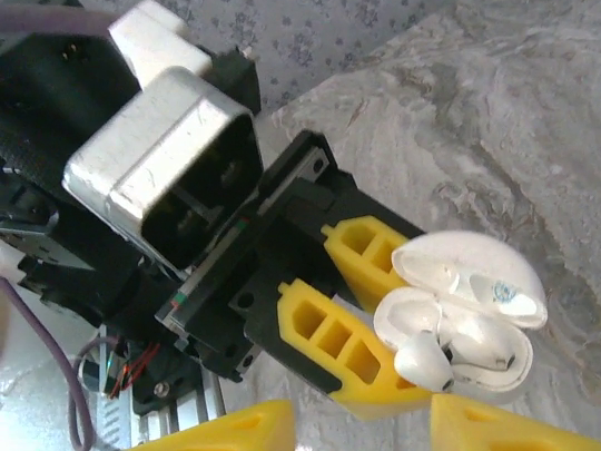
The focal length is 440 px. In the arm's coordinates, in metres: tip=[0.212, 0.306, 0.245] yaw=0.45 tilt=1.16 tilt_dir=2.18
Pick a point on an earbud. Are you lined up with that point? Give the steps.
Earbud: at (421, 363)
Spot straight below the gripper: below the picture
Gap right in the picture ≈ 0.011 m
Gap up in the picture ≈ 0.018 m
Picture right, in the arm's axes = (cos(yaw), sin(yaw)) = (cos(0.45), sin(0.45)) = (0.900, 0.435)
Picture up, in the arm's axes = (-sin(yaw), cos(yaw)) = (-0.435, 0.900)
Move = gap right * picture right + gap up * picture up = 0.011 * (0.900, 0.435) + 0.018 * (-0.435, 0.900) = (0.002, 0.021) m
New position = tip + move = (0.212, 0.306) + (0.002, 0.021) = (0.214, 0.327) m
Length of the move = sqrt(0.002^2 + 0.021^2) = 0.021 m
Lined up (within 0.02 m)? 0.021 >= 0.02, so no
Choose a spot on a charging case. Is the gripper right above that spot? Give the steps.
Charging case: at (473, 288)
Spot straight below the gripper: below the picture
Gap right in the picture ≈ 0.028 m
Gap up in the picture ≈ 0.040 m
Picture right, in the arm's axes = (cos(yaw), sin(yaw)) = (cos(0.45), sin(0.45)) = (0.900, 0.435)
Picture up, in the arm's axes = (-sin(yaw), cos(yaw)) = (-0.435, 0.900)
Move = gap right * picture right + gap up * picture up = 0.028 * (0.900, 0.435) + 0.040 * (-0.435, 0.900) = (0.008, 0.048) m
New position = tip + move = (0.212, 0.306) + (0.008, 0.048) = (0.220, 0.354) m
Length of the move = sqrt(0.008^2 + 0.048^2) = 0.049 m
Lined up (within 0.02 m)? 0.049 >= 0.02, so no
